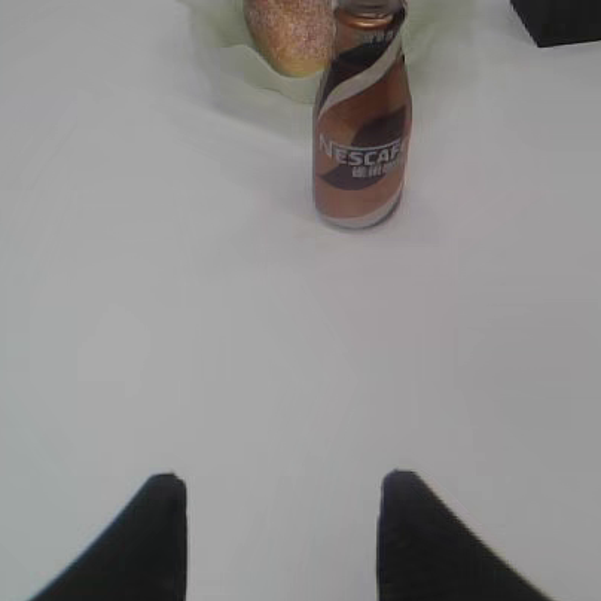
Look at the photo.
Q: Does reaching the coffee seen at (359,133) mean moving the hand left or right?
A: right
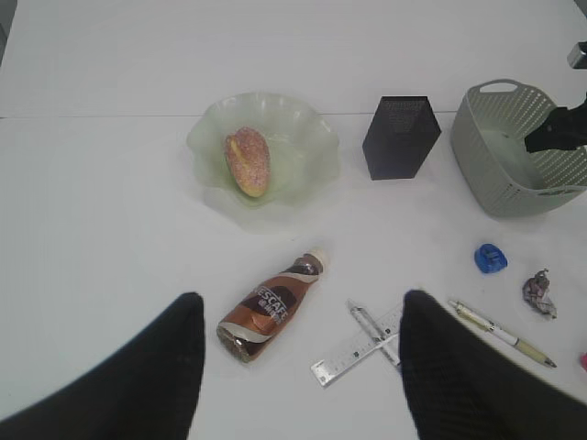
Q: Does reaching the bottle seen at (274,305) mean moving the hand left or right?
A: left
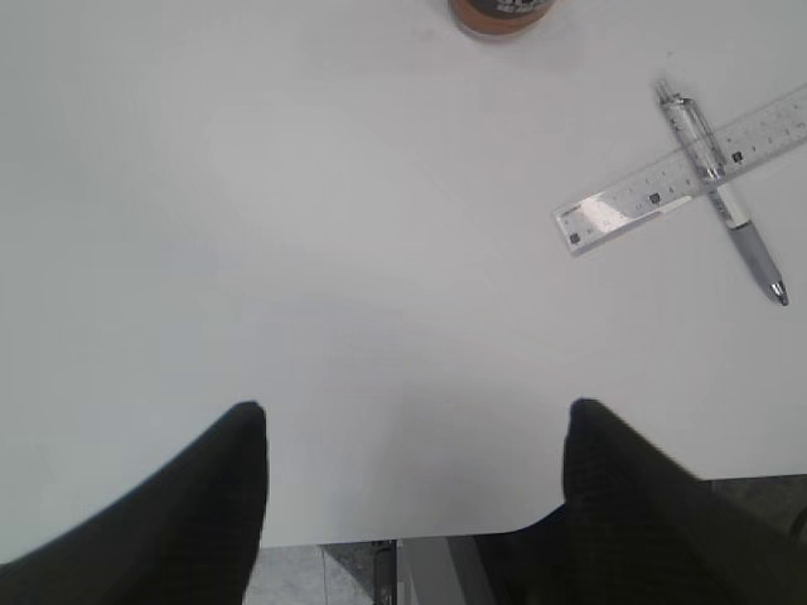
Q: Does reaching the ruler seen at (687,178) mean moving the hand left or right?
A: right
